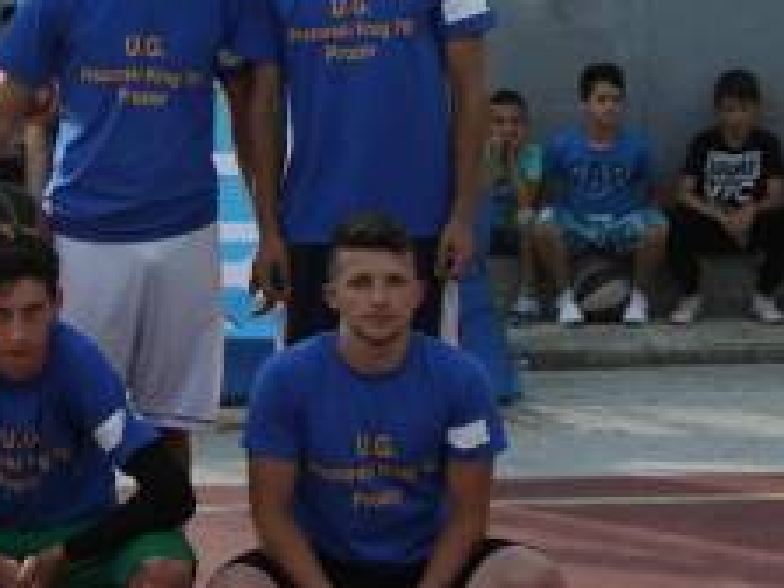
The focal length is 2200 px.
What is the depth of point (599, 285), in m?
11.05
